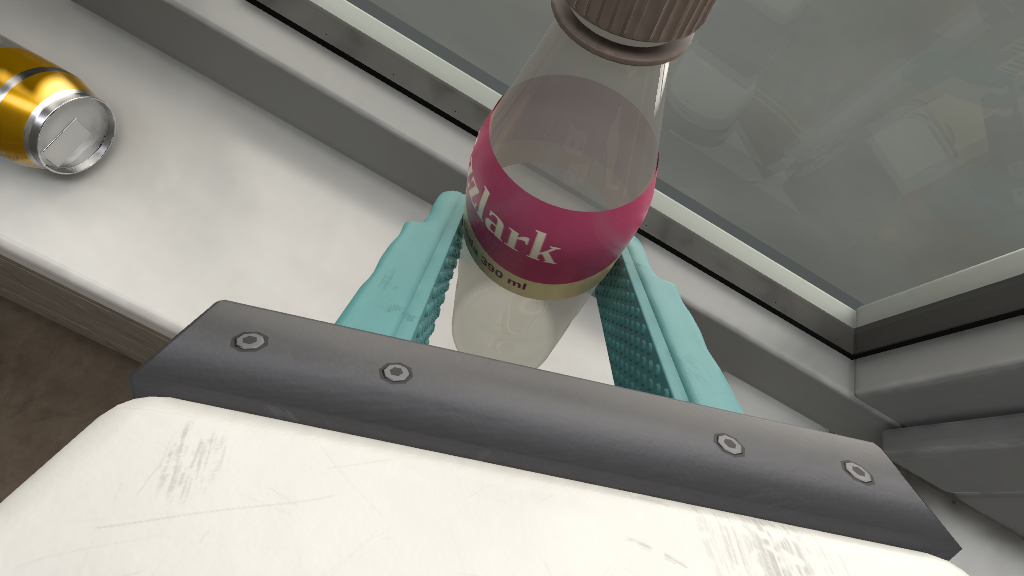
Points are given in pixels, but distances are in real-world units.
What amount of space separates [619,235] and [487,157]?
4.1 cm

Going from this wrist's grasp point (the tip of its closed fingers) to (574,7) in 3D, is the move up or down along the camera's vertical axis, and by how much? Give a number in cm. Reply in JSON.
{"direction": "up", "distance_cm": 3.3}

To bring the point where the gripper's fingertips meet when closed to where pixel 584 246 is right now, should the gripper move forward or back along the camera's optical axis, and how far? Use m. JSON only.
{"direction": "back", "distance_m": 0.057}

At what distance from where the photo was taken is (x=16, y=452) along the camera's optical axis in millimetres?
1133

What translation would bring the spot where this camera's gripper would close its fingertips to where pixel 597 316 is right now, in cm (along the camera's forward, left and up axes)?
(15.5, -5.2, -3.8)

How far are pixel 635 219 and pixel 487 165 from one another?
0.138 ft

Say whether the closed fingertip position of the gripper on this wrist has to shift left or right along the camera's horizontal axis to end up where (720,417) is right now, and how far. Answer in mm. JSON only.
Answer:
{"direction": "right", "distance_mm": 25}

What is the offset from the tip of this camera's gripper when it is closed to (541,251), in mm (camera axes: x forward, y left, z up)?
(-55, 1, -8)

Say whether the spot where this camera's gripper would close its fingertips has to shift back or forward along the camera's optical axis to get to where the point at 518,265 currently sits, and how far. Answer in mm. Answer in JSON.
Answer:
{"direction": "back", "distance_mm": 46}

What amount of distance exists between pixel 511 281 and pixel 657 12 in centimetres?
8.4

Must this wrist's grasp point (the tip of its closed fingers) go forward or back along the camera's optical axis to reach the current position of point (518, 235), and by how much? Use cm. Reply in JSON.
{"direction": "back", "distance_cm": 5.7}

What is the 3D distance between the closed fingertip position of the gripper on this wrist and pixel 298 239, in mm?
172

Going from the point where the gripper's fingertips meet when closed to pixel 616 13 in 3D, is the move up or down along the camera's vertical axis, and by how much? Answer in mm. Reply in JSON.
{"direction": "up", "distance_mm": 30}

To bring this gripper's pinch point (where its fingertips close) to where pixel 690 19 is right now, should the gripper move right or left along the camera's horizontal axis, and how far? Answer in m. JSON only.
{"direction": "right", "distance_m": 0.023}

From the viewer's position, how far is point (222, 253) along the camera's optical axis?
0.27 meters

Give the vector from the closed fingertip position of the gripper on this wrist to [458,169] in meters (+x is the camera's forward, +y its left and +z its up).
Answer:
(0.103, 0.041, 0.053)

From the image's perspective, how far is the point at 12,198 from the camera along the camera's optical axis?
0.25 meters

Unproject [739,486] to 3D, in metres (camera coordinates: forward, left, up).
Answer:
(0.065, -0.031, -0.027)

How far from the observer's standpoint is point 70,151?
9.72 inches

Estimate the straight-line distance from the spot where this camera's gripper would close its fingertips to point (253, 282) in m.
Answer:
0.18
